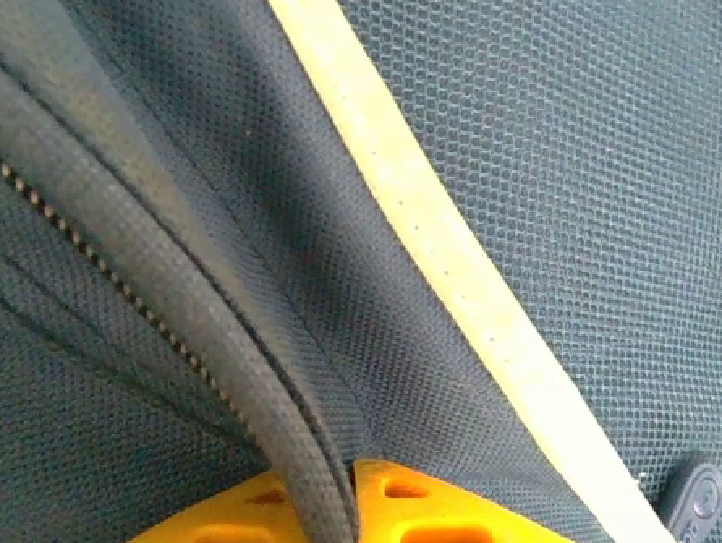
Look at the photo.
Seen from the camera, the point at (377, 123) lies at a depth of 8.6 centimetres.
Judging by eye, the point at (172, 530) is 7.1 centimetres from the camera.
Along the camera's viewing axis, the point at (515, 256) is 10.1 centimetres out.
The distance between the camera and the point at (591, 276) comes out to 11.1 centimetres.
Relative to the camera, the point at (400, 339) sits at a depth of 9.2 centimetres.
From the lens, the point at (450, 334) is about 9.5 centimetres away.
Judging by eye, the point at (512, 72) is 9.7 centimetres from the camera.
